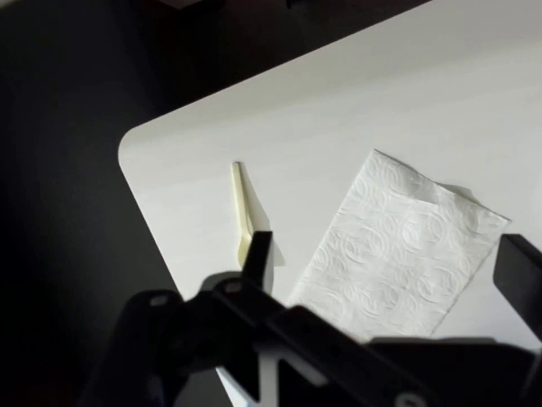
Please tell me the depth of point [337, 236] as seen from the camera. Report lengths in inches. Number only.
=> 20
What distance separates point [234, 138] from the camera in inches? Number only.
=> 20
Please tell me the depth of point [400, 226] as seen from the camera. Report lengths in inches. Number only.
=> 19
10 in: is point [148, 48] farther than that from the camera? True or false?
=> true
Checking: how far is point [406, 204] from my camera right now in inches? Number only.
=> 19
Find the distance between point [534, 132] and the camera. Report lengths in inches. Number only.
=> 17
